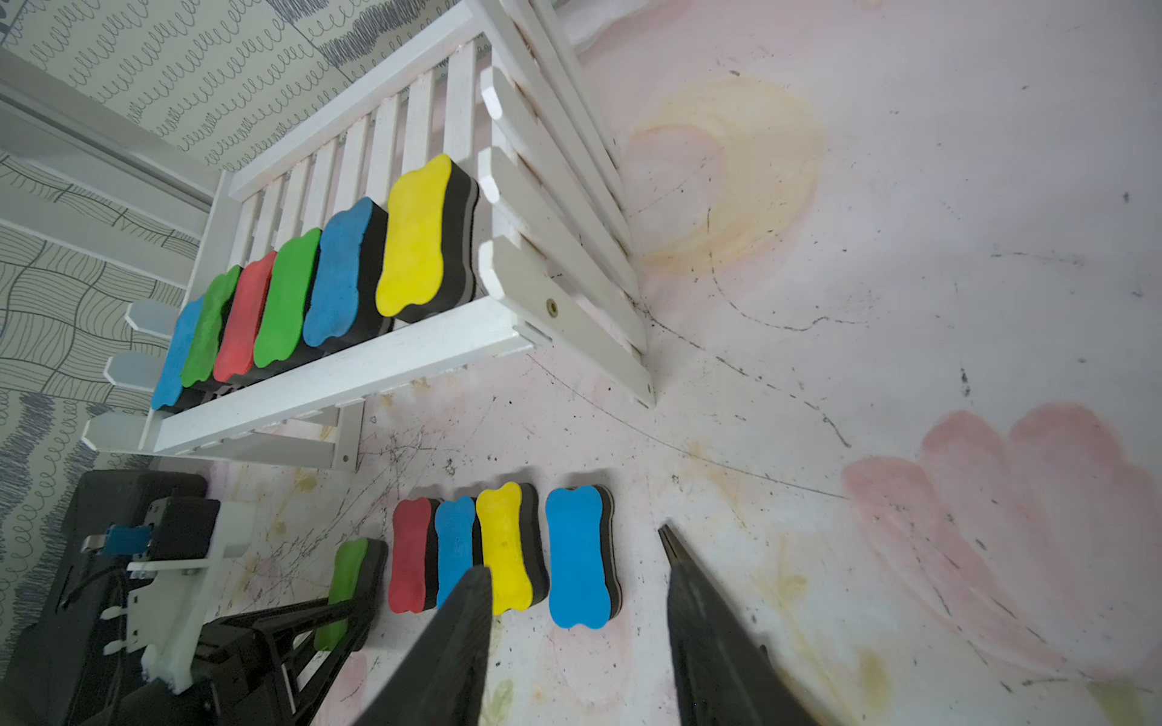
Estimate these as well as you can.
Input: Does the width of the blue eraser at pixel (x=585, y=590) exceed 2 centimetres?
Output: yes
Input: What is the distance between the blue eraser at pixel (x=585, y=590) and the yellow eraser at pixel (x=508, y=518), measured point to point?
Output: about 6.6 centimetres
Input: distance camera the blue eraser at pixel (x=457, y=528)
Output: about 28.2 centimetres
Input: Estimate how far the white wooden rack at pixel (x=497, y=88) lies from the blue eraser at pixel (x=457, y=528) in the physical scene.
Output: about 24.8 centimetres
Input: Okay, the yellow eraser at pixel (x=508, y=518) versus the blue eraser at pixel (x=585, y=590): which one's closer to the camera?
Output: the blue eraser
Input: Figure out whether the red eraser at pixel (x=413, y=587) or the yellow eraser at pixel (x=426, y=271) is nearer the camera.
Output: the yellow eraser
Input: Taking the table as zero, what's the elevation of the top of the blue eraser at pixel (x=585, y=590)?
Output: about 2.1 centimetres
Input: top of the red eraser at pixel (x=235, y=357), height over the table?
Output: about 15.2 centimetres
